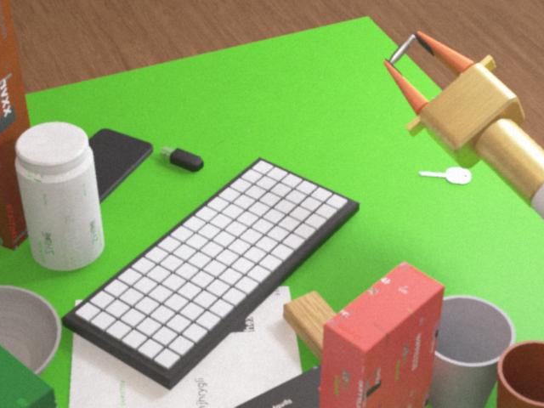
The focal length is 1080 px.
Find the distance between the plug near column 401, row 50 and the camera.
105.1 cm
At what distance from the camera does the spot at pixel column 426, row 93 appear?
129.2 cm
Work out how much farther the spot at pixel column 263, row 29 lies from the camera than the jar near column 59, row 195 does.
168.4 cm
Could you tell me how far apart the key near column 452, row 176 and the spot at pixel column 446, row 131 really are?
20.0 cm
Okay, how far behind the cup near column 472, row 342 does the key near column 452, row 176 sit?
22.9 cm
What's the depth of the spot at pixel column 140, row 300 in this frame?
100.1 cm
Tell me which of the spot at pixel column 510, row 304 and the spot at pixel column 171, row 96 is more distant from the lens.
The spot at pixel column 171, row 96
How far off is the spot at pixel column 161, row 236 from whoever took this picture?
106.9 cm
